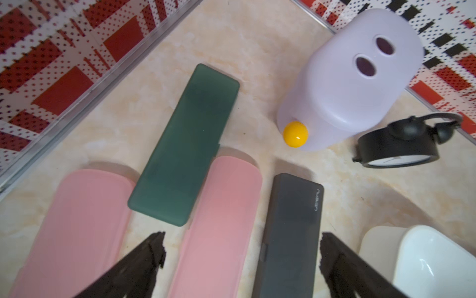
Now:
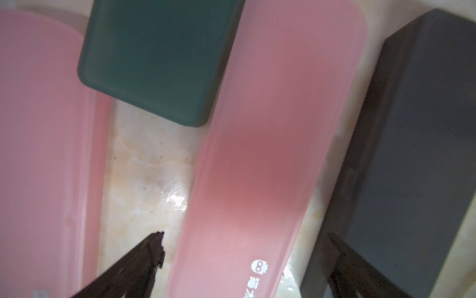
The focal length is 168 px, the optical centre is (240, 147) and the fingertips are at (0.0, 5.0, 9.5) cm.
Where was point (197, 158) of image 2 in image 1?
[181, 242]
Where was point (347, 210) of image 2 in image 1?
[262, 268]
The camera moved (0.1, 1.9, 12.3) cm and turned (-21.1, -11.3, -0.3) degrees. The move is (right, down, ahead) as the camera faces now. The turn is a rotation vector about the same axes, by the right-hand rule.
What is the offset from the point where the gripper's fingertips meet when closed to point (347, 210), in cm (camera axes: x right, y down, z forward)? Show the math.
Match in image 1: (262, 268)
Lens distortion: small
Corrected for the turn = (262, 268) rotated by (21.1, 11.3, 0.3) degrees = (290, 194)
Parallax in x = 290 - 347 = -57 px
Pixels from centre = 290 - 240 = 50 px
Depth = (focal length · move right - pixels from centre · move ahead) / parallax = (168 · 0.1 - 50 · 12.3) / (-57) = (16.8 - 615) / (-57) = -598.2 / (-57) = 10.5 cm
Right of the camera ≈ 6.7 cm
Down from the camera ≈ 3.7 cm
Offset = (right, down, depth) - fingertips = (6.7, 3.7, 10.5) - (0.0, 5.0, 9.5) = (6.7, -1.3, 1.0) cm
Between the fingers? no
